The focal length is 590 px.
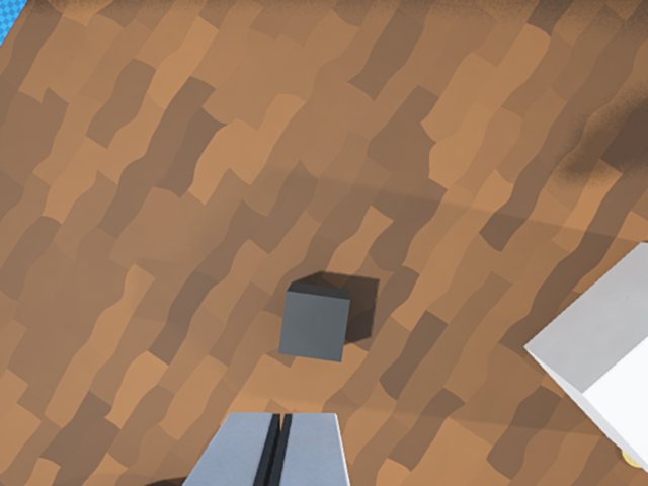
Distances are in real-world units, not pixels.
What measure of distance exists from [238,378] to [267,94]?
196mm

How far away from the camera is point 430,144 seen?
1.289 feet

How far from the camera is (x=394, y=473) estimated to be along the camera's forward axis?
41.0 centimetres

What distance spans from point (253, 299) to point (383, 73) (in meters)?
0.176

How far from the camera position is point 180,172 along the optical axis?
1.310 ft

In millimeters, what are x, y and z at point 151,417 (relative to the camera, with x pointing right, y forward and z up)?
(-122, 413, -123)

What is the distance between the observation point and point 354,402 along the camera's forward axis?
407 mm

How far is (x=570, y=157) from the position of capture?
391 mm

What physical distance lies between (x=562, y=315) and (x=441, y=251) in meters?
0.091

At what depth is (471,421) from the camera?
15.98 inches

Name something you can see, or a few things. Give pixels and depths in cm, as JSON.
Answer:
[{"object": "cube", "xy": [314, 322], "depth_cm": 36.4}]

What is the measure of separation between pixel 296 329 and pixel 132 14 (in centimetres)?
23.7

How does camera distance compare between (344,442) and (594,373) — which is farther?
(344,442)

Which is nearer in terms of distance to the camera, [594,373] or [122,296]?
[594,373]

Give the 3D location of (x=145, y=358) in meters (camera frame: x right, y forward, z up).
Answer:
(-0.125, 0.410, -0.081)

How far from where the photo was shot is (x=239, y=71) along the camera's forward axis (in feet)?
1.290

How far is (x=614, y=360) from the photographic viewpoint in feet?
1.000
